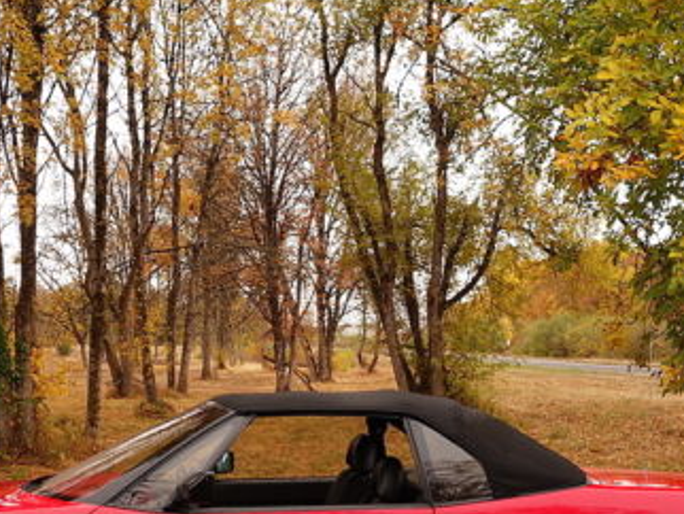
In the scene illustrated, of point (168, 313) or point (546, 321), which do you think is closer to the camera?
point (168, 313)

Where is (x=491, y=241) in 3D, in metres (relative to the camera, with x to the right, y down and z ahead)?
(3.38, -0.35, 21.56)

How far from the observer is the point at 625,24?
26.6 feet

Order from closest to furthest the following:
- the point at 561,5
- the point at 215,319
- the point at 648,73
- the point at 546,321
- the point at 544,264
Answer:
1. the point at 648,73
2. the point at 561,5
3. the point at 544,264
4. the point at 215,319
5. the point at 546,321

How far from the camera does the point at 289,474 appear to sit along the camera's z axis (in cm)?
465

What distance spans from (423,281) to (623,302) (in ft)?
22.7

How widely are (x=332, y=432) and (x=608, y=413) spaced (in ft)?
74.8

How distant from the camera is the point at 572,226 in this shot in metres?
20.9

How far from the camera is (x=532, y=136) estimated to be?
38.2 ft

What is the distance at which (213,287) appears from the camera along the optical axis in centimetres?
3021

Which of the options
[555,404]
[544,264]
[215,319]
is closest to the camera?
[544,264]

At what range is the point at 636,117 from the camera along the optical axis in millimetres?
6972

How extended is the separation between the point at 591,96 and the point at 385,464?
382 cm

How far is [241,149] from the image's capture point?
30.7 metres

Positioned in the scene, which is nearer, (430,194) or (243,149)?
(430,194)

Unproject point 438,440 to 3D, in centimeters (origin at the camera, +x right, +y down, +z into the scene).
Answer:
(41, 79, 399)

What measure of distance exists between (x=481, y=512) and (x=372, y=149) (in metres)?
19.3

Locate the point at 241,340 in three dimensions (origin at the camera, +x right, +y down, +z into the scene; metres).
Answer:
(-6.33, 5.25, 57.61)

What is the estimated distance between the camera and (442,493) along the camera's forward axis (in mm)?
3865

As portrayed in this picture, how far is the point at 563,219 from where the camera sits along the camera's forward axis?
2095 centimetres

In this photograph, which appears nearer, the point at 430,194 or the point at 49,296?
the point at 430,194

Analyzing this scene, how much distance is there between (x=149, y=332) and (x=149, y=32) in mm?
10458

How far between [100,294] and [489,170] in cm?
933
